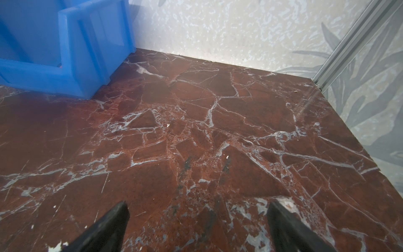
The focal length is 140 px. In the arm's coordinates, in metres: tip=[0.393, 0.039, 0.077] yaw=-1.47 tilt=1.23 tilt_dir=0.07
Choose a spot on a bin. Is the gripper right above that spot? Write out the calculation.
Bin: pixel (71, 48)
Spot straight below the gripper: (188, 229)
Gap right in the picture ≈ -0.171 m
Gap up in the picture ≈ 0.177 m
Picture right, in the arm's axes = (cos(yaw), sin(yaw)) = (cos(-1.47), sin(-1.47)) = (0.101, -0.995)
Picture up, in the arm's axes = (-sin(yaw), cos(yaw)) = (0.995, 0.101)
Move = gap right × picture right + gap up × picture up = -0.171 × (0.101, -0.995) + 0.177 × (0.995, 0.101) = (0.159, 0.188) m
Goal = tip + move = (0.393, 0.039) + (0.159, 0.188) = (0.552, 0.227) m
Distance to move = √(0.159² + 0.188²) = 0.246 m
Lined up (within 0.02 m)? 0.246 ≥ 0.02, so no
